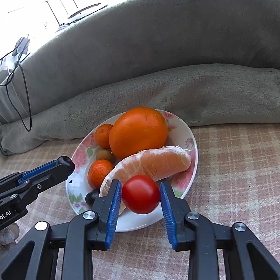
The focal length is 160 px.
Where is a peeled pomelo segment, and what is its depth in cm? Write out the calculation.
Pixel: (151, 162)
Endpoints: (104, 178), (189, 155)
Span in the image = √((189 − 104)² + (178 − 155)²) = 88 px
Actual span ≈ 8.8 cm
Distance from the camera = focal length × actual span ÷ span in the image = 160 × 8.8 ÷ 88 = 16.0 cm
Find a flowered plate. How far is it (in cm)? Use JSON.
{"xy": [186, 134], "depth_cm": 18.6}
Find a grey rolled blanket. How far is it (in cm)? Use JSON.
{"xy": [229, 95], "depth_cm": 18.0}
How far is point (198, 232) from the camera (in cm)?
6.3
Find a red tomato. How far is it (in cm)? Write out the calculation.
Pixel: (141, 194)
Endpoints: (127, 180), (155, 208)
Span in the image = √((155 − 127)² + (208 − 180)²) = 40 px
Actual span ≈ 3.1 cm
Distance from the camera = focal length × actual span ÷ span in the image = 160 × 3.1 ÷ 40 = 12.4 cm
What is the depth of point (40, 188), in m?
0.131
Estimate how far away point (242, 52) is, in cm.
16.2
